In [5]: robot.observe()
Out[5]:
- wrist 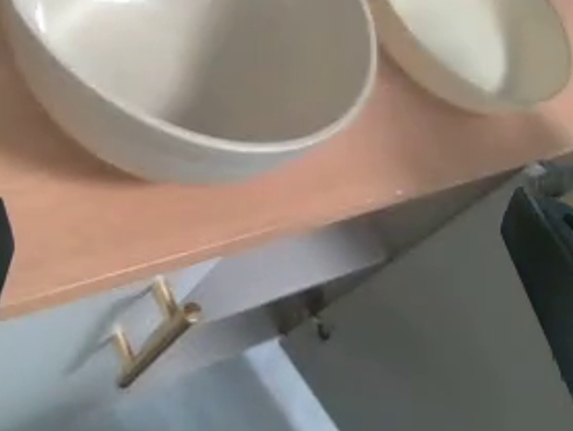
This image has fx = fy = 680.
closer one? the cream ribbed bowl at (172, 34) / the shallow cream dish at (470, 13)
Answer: the cream ribbed bowl
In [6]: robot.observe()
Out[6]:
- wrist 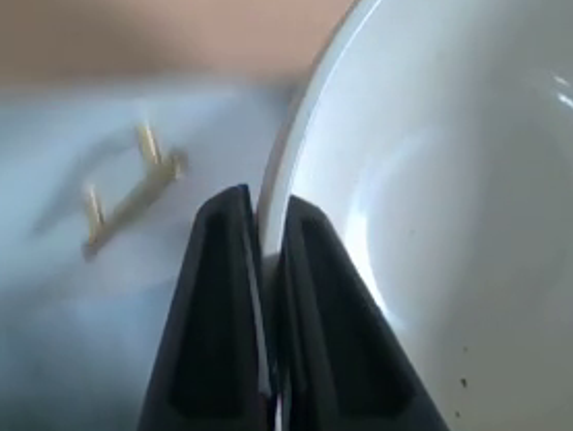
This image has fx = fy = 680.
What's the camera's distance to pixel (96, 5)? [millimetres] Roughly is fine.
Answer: around 226 millimeters
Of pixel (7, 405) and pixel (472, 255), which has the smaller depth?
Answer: pixel (472, 255)
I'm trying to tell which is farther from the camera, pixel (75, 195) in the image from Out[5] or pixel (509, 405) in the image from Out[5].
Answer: pixel (509, 405) in the image from Out[5]
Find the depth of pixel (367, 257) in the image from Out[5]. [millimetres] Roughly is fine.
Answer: around 793 millimeters
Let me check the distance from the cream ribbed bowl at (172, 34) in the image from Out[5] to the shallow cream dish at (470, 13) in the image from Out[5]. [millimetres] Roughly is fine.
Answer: around 230 millimeters
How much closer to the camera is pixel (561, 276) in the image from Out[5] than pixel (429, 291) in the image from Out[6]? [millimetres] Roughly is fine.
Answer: 48 millimeters
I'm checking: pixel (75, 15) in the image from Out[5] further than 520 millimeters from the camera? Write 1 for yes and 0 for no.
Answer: 0
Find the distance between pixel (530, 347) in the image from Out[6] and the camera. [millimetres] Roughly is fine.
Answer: around 166 millimeters
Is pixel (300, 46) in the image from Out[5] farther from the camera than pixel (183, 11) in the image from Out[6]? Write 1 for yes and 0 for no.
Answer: 1
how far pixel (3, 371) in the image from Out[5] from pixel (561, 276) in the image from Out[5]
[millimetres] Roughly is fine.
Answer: around 362 millimeters
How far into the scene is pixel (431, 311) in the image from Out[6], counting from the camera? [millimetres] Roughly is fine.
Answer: around 161 millimeters
